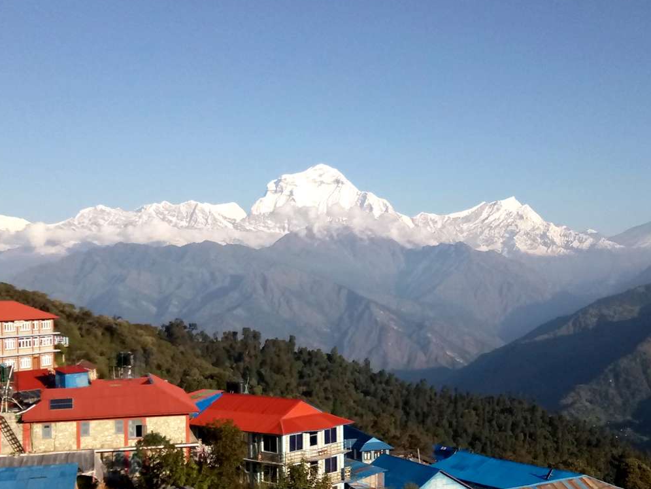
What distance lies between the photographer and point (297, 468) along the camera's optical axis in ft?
81.3

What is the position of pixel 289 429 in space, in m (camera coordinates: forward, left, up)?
(30.45, 1.57, -8.27)

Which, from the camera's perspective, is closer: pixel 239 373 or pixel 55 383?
pixel 55 383

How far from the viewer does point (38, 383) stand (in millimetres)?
36603

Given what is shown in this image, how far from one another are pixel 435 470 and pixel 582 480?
566 inches

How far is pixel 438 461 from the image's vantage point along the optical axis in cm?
4984

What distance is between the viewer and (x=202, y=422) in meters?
31.4

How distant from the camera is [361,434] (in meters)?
47.7

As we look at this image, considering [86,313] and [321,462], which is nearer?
[321,462]

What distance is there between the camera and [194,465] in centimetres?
2513

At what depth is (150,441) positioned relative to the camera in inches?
1068

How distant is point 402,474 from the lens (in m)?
38.1

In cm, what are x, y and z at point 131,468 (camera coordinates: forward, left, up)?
(2659, 743, -865)

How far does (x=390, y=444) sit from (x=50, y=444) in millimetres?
33364

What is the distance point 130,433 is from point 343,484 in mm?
10656

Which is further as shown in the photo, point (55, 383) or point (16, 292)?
point (16, 292)

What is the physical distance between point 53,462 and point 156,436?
3.78m

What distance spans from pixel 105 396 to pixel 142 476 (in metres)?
6.54

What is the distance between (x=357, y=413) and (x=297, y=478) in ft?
172

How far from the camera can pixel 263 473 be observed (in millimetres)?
30620

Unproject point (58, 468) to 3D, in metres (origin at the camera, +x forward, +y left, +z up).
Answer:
(23.20, 8.82, -7.49)
